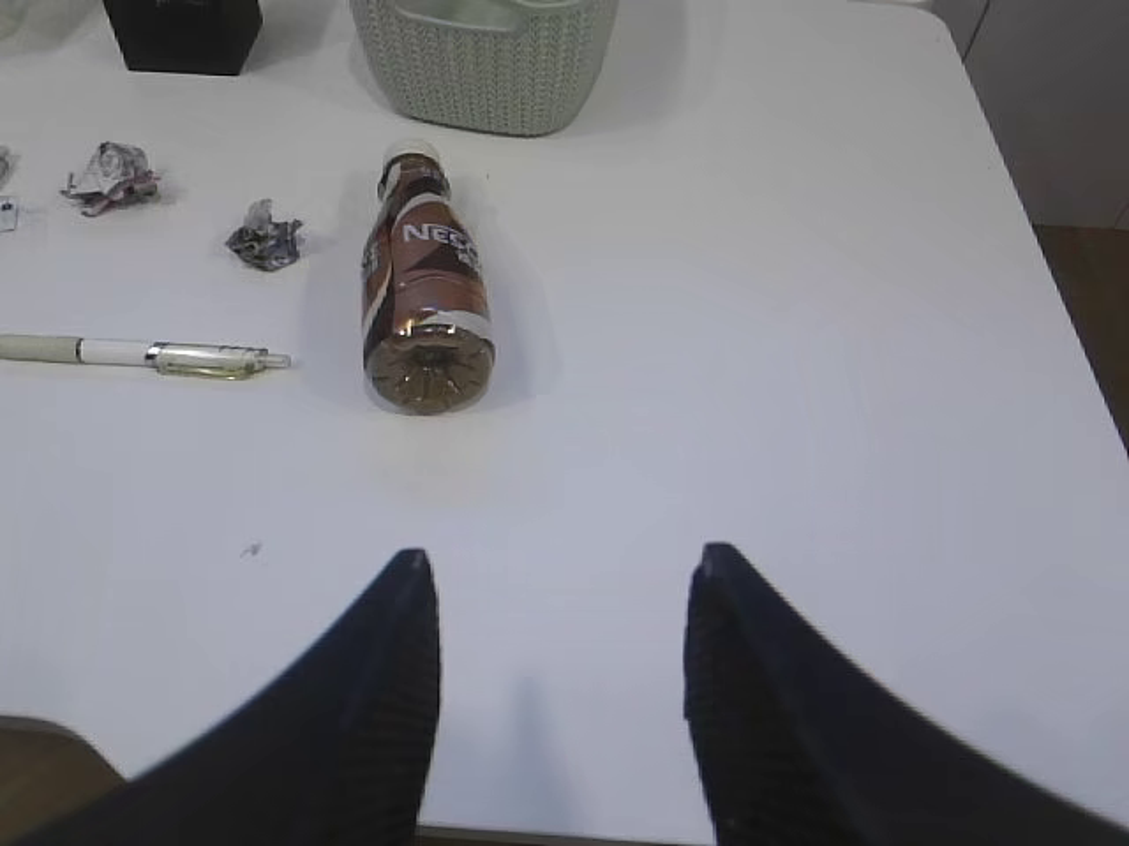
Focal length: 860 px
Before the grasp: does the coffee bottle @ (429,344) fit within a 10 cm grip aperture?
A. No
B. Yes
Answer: B
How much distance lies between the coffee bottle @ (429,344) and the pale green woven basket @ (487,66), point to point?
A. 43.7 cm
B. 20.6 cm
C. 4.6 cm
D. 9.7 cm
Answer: B
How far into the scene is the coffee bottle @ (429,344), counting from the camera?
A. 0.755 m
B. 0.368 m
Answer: B
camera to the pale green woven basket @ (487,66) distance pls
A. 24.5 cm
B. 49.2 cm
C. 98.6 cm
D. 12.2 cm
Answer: B
